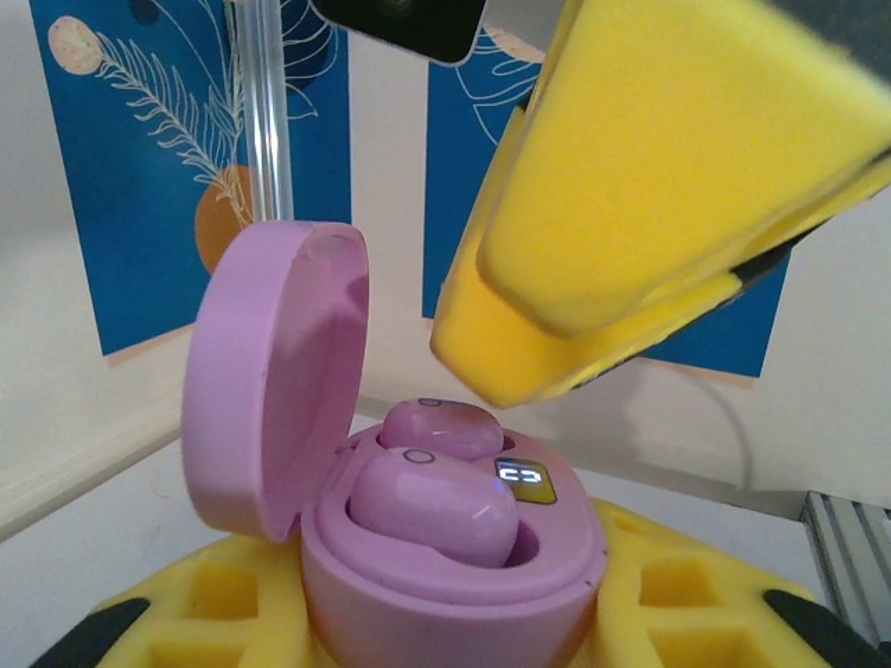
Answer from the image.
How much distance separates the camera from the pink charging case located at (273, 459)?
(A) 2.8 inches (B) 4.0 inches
(A) 2.8 inches
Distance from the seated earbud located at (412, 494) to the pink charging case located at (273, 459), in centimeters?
2.2 centimeters
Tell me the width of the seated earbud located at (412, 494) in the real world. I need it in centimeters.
1.0 centimeters
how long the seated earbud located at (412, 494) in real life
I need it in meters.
0.019 meters
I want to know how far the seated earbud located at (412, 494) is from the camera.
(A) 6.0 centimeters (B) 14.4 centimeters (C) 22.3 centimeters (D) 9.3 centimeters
(A) 6.0 centimeters
